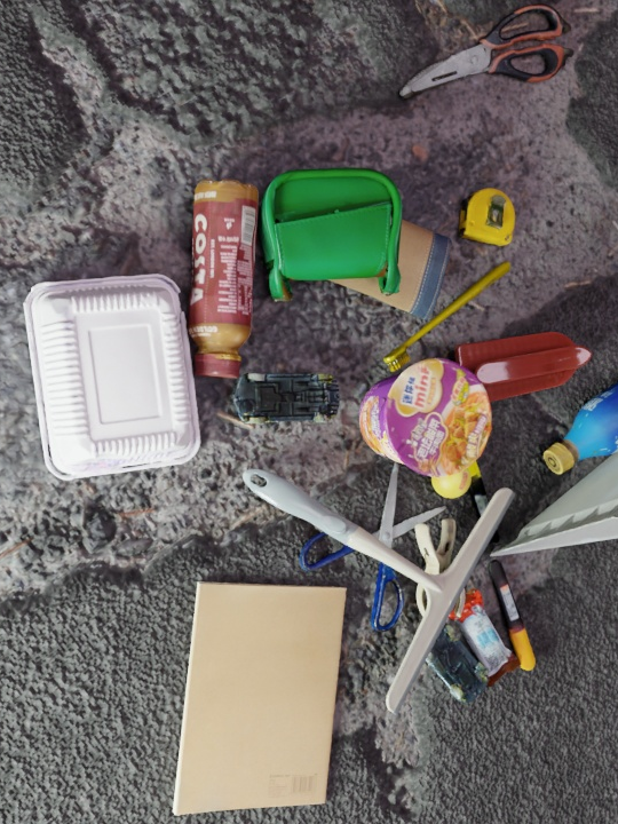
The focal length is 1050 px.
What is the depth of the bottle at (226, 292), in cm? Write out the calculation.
Edge pixels: (226, 180), (218, 377)
Actual span across the line of sight: about 17.8 cm
Span in pixels = sqrt((226 - 218)^2 + (377 - 180)^2) = 197 px
Distance from the camera = focal length * actual span / span in pixels = 1050 * 17.8 / 197 = 94.9 cm
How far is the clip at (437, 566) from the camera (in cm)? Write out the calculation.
Edge pixels: (422, 523), (425, 615)
Actual span across the line of sight: about 9.3 cm
Span in pixels = sqrt((425 - 422)^2 + (615 - 523)^2) = 92 px
Distance from the camera = focal length * actual span / span in pixels = 1050 * 9.3 / 92 = 106.1 cm
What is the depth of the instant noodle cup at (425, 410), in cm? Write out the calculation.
Edge pixels: (358, 417), (492, 417)
Actual span across the line of sight: about 12.9 cm
Span in pixels = 492 - 358 = 134 px
Distance from the camera = focal length * actual span / span in pixels = 1050 * 12.9 / 134 = 101.1 cm
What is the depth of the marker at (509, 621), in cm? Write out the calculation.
Edge pixels: (493, 559), (530, 671)
Actual span across the line of sight: about 12.5 cm
Span in pixels = sqrt((530 - 493)^2 + (671 - 559)^2) = 118 px
Distance from the camera = focal length * actual span / span in pixels = 1050 * 12.5 / 118 = 111.2 cm
